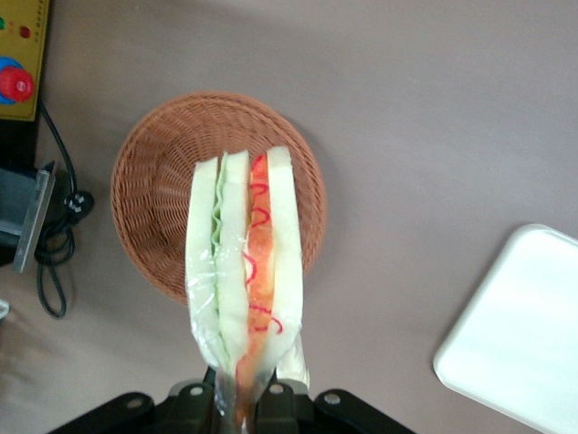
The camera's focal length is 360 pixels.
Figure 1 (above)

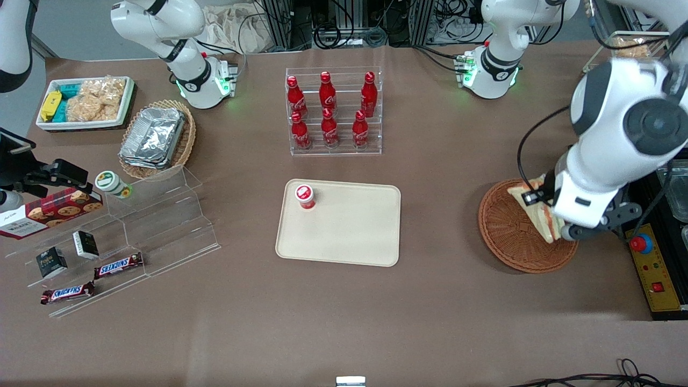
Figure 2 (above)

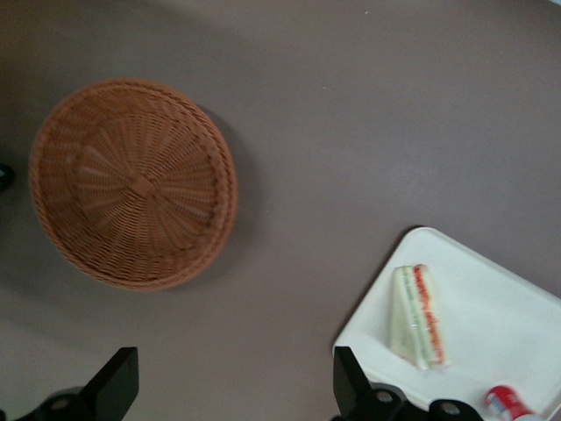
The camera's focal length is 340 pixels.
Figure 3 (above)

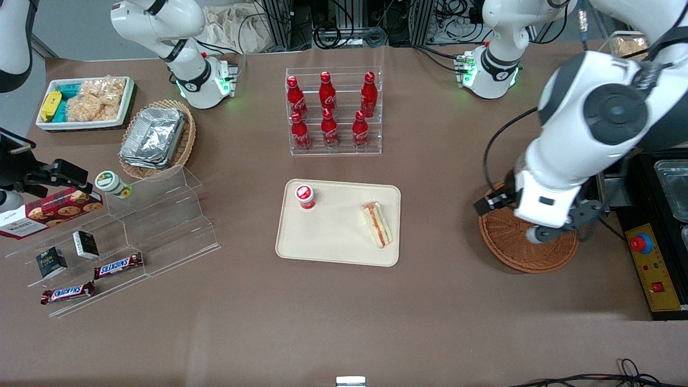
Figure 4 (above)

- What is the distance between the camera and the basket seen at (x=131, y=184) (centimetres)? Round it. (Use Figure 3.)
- 50 cm.
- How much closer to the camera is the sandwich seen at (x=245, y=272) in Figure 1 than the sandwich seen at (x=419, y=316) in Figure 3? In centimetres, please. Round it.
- 35 cm.
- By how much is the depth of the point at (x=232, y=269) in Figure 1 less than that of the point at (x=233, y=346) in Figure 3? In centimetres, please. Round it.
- 42 cm.
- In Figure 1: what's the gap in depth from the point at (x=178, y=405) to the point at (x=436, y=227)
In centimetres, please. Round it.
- 37 cm.
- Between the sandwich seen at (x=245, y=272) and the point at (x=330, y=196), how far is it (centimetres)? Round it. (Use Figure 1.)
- 36 cm.
